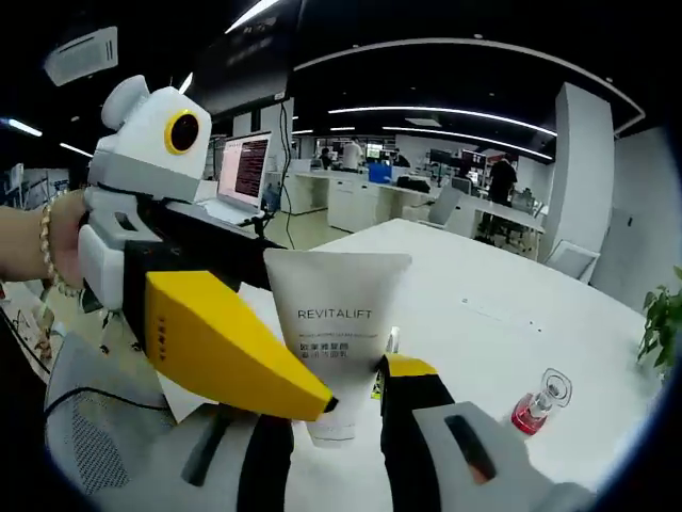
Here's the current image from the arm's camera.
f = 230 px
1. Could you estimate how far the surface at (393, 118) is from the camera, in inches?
186.9 in
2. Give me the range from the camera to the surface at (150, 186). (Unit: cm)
8.5 cm
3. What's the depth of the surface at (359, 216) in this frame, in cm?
288.8 cm
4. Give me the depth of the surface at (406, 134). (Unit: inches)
192.0 in
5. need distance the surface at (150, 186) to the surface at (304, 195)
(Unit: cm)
387.7 cm
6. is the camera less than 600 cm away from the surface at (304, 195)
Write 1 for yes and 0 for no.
1
